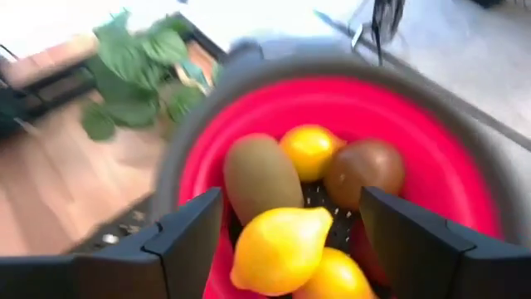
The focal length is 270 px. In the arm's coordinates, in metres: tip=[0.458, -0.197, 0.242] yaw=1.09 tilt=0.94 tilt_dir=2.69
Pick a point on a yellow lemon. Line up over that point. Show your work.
Yellow lemon: pixel (278, 247)
Where the gripper would land: (294, 224)
Gap right in the image ≈ -0.008 m
Gap up in the image ≈ -0.012 m
Image right, in the arm's axes = (cos(yaw), sin(yaw)) = (cos(1.09), sin(1.09)) = (0.462, 0.887)
Image up, in the arm's axes = (-sin(yaw), cos(yaw)) = (-0.887, 0.462)
Move = gap right · image right + gap up · image up = -0.008 · (0.462, 0.887) + (-0.012) · (-0.887, 0.462) = (0.007, -0.013) m
Goal = tip + move = (0.458, -0.197) + (0.007, -0.013) = (0.465, -0.210) m
Length of the move = √(0.007² + (-0.013)²) = 0.015 m
Lined up before moving (within 0.02 m)? 0.015 < 0.02, so yes
